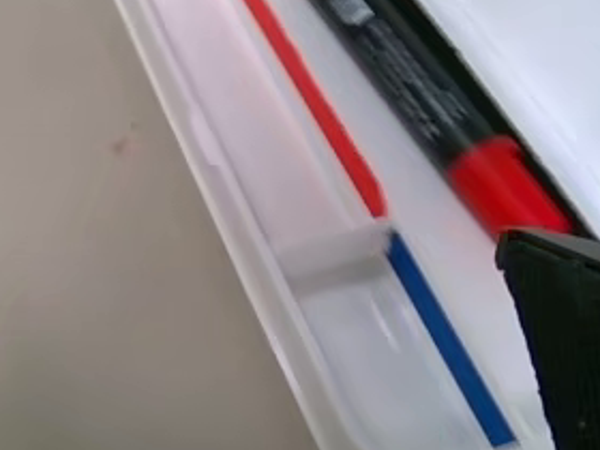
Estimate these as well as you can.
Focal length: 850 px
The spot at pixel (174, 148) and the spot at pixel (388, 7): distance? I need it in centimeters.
7.8
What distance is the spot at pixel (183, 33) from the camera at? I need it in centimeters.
26.3
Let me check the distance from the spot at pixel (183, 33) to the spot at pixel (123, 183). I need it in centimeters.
5.8
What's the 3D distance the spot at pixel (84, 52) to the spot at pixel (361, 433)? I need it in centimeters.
14.2
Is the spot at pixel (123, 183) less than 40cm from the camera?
Yep
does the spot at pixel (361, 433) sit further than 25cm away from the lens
Nope
